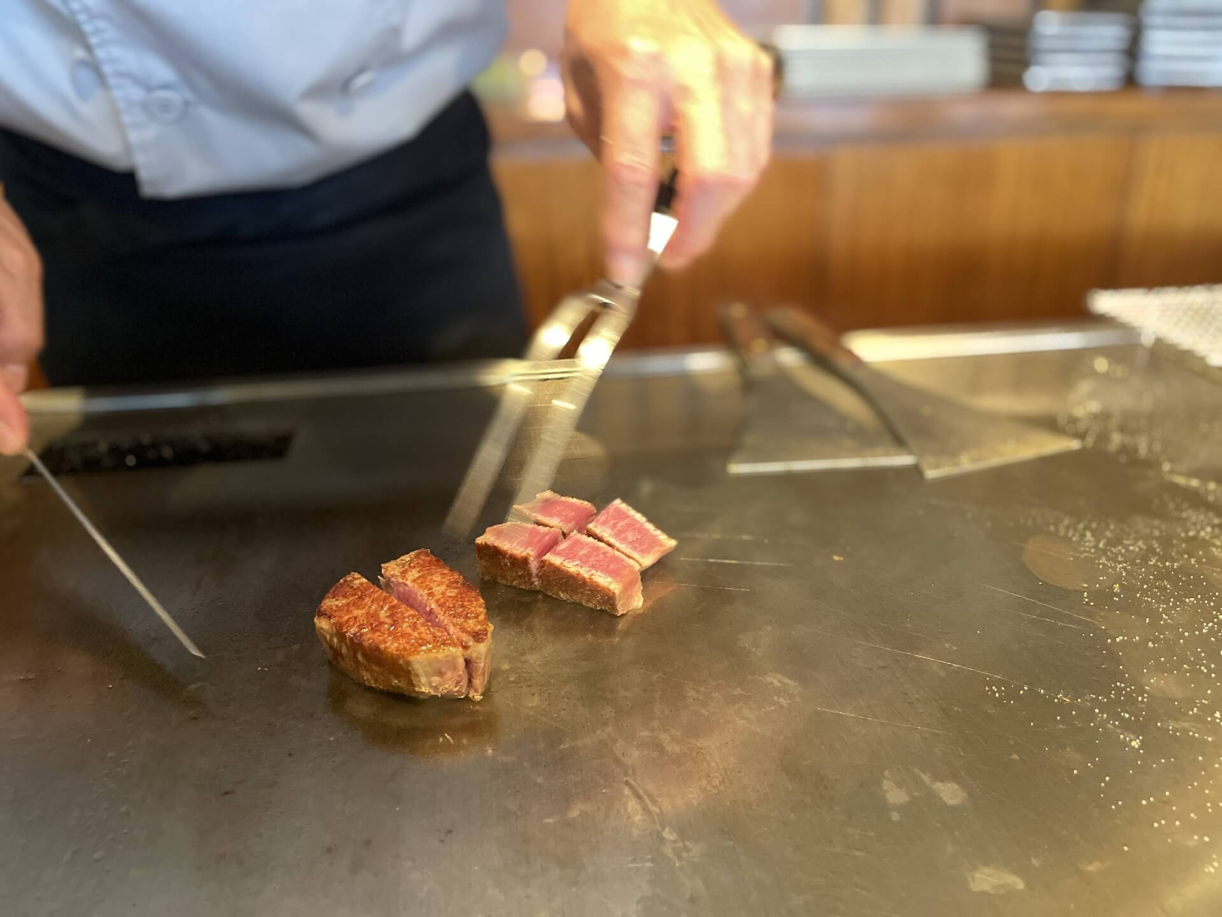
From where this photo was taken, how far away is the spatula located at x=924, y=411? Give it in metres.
0.742
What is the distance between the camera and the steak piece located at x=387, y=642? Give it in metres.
0.543
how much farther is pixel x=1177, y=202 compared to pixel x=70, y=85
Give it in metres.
0.570
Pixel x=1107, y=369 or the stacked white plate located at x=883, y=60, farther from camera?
stacked white plate located at x=883, y=60
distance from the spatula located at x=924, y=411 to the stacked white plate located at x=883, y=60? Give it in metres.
0.567
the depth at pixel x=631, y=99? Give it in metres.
0.592
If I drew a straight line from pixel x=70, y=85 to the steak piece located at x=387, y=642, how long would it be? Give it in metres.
0.380
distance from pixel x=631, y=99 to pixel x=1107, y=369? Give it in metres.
0.394
